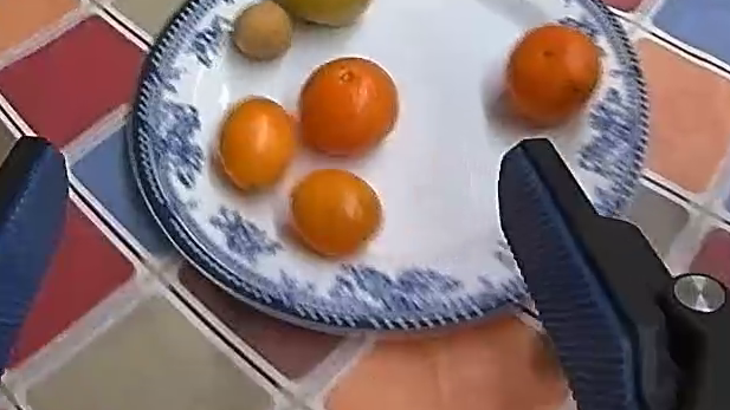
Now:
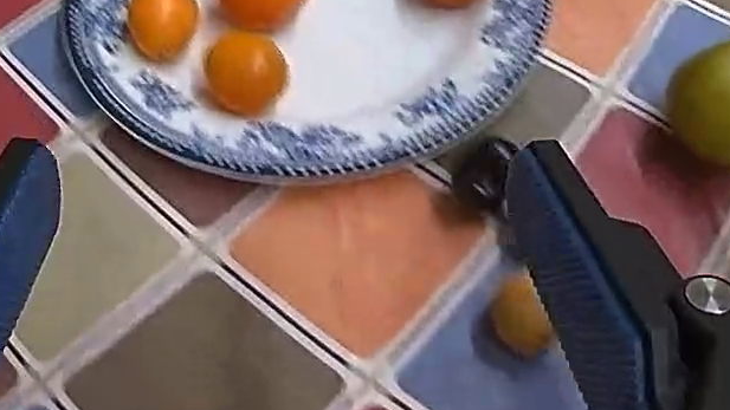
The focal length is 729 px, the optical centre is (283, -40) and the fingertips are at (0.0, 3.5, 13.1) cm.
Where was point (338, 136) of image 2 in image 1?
[437, 281]
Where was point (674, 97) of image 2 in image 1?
out of view
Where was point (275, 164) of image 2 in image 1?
[371, 316]
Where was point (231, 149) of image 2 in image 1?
[323, 299]
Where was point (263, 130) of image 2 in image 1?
[356, 276]
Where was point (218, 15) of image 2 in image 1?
[302, 144]
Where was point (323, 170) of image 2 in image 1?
[422, 322]
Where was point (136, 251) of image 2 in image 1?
[224, 402]
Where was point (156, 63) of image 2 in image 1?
[237, 198]
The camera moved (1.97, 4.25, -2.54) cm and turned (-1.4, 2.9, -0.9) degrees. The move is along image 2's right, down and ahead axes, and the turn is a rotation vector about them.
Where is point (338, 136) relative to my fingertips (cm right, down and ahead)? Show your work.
In image 1: (437, 281)
Lens distortion: too large to triangulate
Depth by eye ≈ 26.5 cm
Right of the camera ≈ 2.1 cm
Down from the camera ≈ 6.6 cm
Offset = (right, down, depth) - fingertips = (2.1, 6.6, 26.5) - (0.0, 3.5, 13.1) = (2.1, 3.1, 13.4) cm
If I closed now, would that point be between the fingertips? no
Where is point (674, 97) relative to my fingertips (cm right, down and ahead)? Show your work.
In image 1: out of view, so can't triangulate
Depth by eye ≈ 24.5 cm
Right of the camera ≈ 14.9 cm
Down from the camera ≈ 5.2 cm
Offset = (right, down, depth) - fingertips = (14.9, 5.2, 24.5) - (0.0, 3.5, 13.1) = (14.9, 1.7, 11.4) cm
If I closed now, would that point be between the fingertips? no
